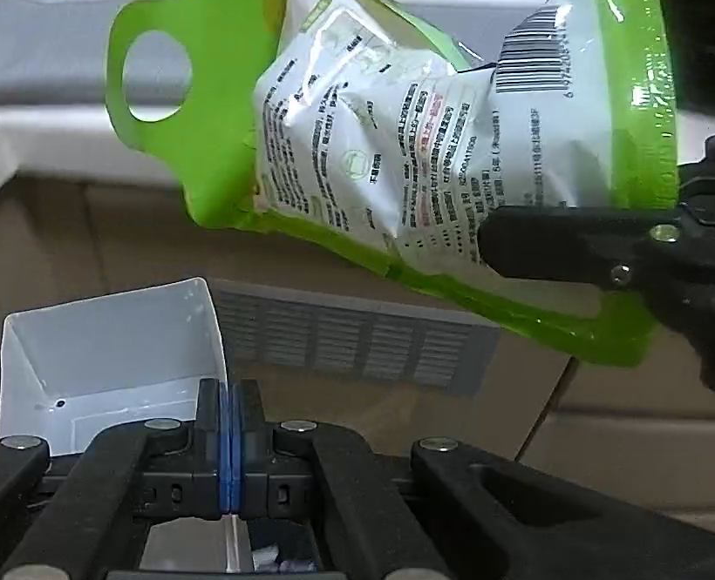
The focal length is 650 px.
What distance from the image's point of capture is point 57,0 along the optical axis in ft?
1.498

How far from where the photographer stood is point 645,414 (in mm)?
502

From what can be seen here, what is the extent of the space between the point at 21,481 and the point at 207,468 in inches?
1.18

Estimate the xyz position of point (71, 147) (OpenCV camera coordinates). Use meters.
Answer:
(-0.164, -0.082, 0.342)

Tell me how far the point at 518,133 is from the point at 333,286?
11.29 inches

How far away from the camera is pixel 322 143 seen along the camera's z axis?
182 mm

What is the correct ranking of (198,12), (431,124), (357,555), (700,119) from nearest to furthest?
(357,555), (431,124), (198,12), (700,119)

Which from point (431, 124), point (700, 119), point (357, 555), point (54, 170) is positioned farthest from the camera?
point (700, 119)

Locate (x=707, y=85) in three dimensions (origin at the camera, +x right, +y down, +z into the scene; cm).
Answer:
(29.4, -15.5, 45.7)

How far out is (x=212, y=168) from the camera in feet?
0.747

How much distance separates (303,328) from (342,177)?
11.32 inches

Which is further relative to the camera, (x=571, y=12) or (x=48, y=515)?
(x=571, y=12)

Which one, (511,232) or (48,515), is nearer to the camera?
(48,515)

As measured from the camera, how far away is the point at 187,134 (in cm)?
23.3

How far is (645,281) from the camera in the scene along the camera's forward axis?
129 millimetres

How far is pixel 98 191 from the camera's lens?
38.8 centimetres

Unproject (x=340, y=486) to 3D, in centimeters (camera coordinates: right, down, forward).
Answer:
(-0.2, 2.5, 8.1)

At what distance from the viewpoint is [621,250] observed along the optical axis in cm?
13.4

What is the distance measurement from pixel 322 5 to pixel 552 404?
0.397m

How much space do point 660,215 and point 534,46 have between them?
5.2cm

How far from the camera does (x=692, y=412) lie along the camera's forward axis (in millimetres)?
500

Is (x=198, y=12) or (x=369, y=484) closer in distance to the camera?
(x=369, y=484)

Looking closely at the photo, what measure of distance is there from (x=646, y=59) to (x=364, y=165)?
82 millimetres
